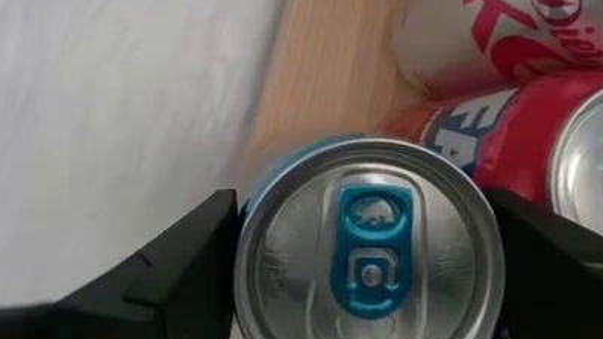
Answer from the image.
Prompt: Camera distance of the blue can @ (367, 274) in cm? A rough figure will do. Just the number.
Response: 10

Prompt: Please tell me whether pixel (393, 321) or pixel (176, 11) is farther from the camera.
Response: pixel (176, 11)

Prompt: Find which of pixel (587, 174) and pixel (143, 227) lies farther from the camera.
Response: pixel (143, 227)

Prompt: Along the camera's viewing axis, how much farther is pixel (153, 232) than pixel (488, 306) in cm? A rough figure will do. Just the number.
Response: 16

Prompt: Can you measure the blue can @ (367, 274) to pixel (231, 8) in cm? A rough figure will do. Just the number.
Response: 21

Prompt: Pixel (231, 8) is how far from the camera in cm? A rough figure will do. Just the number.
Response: 27

